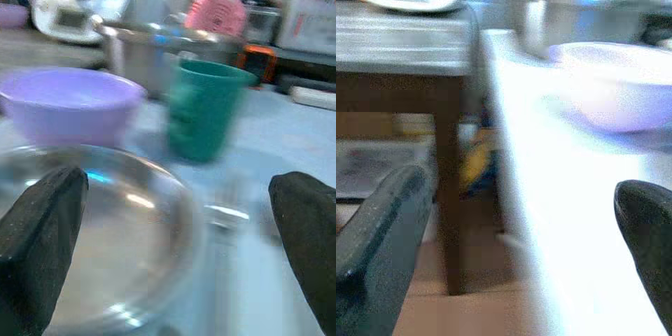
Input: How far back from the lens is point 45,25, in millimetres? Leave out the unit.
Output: 820
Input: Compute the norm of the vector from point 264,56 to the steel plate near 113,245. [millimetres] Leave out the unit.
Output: 588
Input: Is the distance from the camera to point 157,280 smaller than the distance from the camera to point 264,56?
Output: Yes
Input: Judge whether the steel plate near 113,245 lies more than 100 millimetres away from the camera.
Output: Yes
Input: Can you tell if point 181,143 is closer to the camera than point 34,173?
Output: No
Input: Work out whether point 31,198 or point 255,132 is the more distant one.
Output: point 255,132
